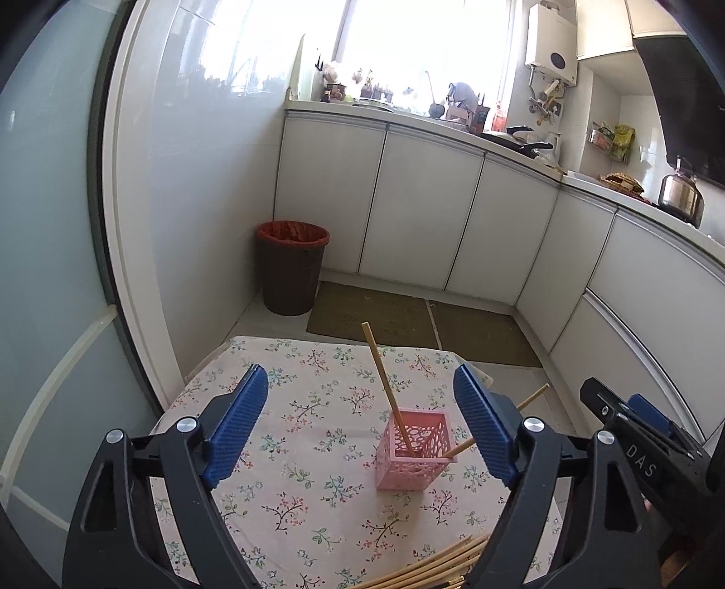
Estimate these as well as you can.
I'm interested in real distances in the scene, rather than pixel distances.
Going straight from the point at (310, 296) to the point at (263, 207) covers 15.3 in.
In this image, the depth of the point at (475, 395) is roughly 3.9 in.
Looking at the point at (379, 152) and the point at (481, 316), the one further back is the point at (481, 316).
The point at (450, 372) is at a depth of 20.3 in.
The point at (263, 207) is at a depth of 38.3 in.
